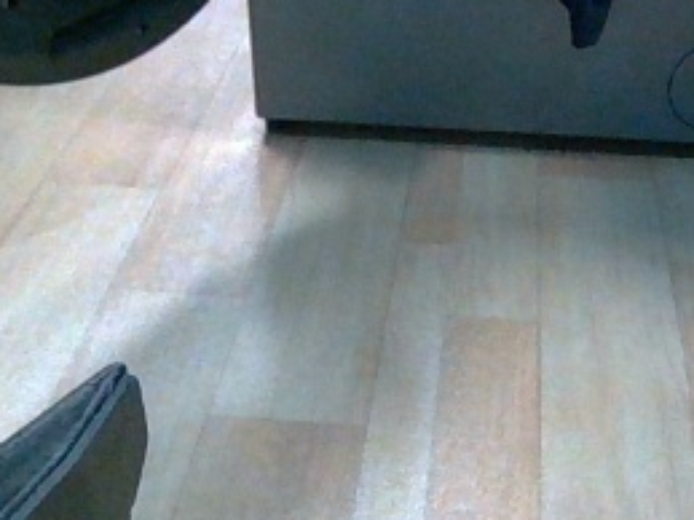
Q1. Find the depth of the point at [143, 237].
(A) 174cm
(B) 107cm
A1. (B)

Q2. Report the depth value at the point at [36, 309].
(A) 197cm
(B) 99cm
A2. (B)

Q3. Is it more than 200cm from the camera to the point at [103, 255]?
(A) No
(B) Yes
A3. (A)

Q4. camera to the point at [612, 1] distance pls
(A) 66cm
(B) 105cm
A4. (B)

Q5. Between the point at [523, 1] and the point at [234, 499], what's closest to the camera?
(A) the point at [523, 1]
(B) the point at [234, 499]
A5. (B)

